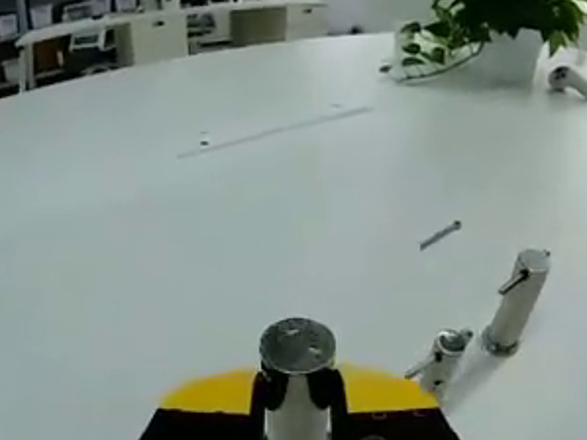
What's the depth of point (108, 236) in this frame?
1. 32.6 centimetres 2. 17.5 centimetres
1.
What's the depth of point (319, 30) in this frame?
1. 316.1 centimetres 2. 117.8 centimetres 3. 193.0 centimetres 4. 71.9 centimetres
1.
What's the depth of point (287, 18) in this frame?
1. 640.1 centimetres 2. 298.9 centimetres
2.
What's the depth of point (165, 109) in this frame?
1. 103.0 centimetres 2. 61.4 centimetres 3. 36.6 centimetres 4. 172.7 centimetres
2.
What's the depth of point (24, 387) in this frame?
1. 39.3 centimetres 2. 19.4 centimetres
2.
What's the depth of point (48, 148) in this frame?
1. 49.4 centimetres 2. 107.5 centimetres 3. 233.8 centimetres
1.
